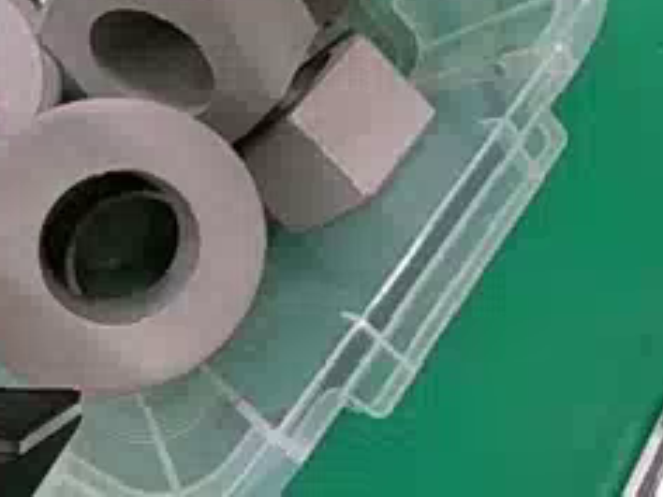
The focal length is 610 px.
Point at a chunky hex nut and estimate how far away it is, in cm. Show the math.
Pixel: (324, 155)
Edges: (295, 105), (381, 185)
Size in pixels = √((381 - 295)² + (185 - 105)²) = 117 px
Actual size ≈ 4.9 cm
Depth = focal length · actual size / size in pixels = 610 · 4.9 / 117 = 25.5 cm
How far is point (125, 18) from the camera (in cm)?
23.7
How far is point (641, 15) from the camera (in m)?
0.475
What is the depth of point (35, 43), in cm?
23.0
